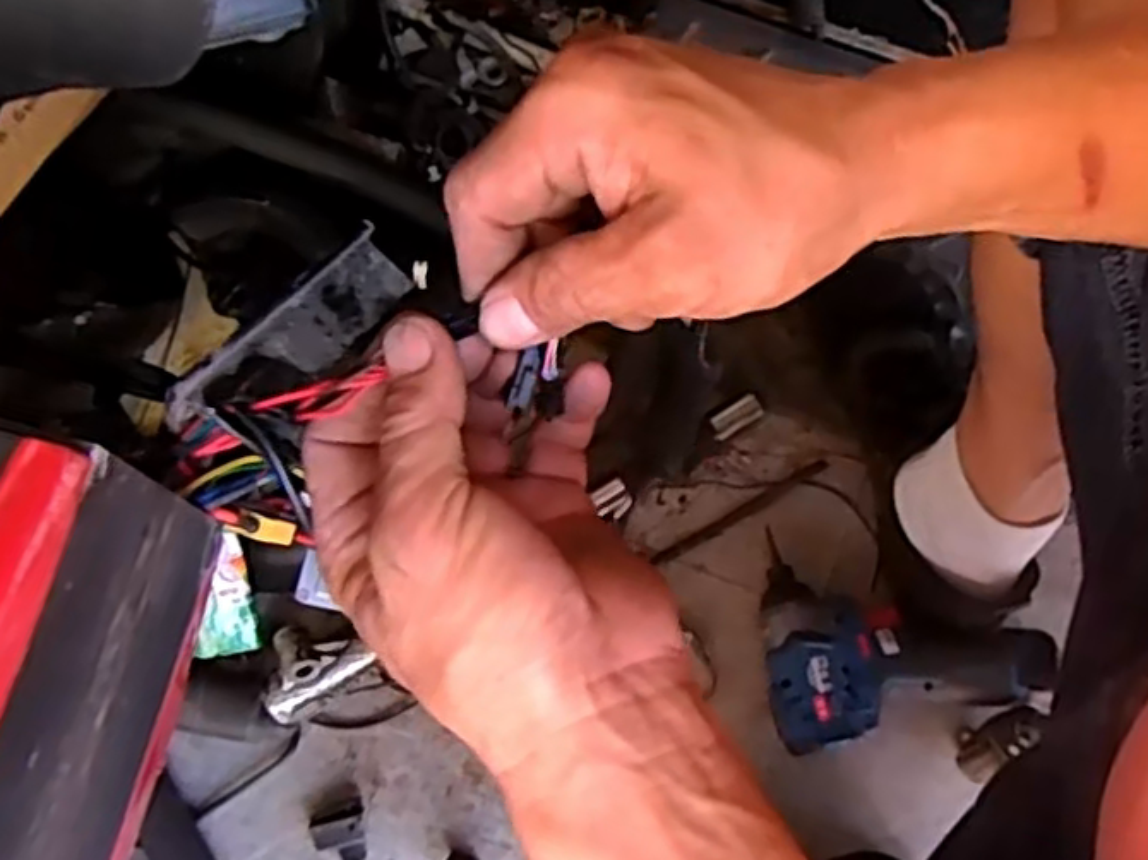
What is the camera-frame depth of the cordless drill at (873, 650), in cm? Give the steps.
Edges: (764, 598), (1053, 685)
Physical size across the line of sight ≈ 20.4 cm
Size in pixels = √((1053 − 764)² + (685 − 598)²) = 302 px
Focal length ≈ 1050 px
Depth = focal length × physical size ÷ size in pixels = 1050 × 20.4 ÷ 302 = 70.9 cm
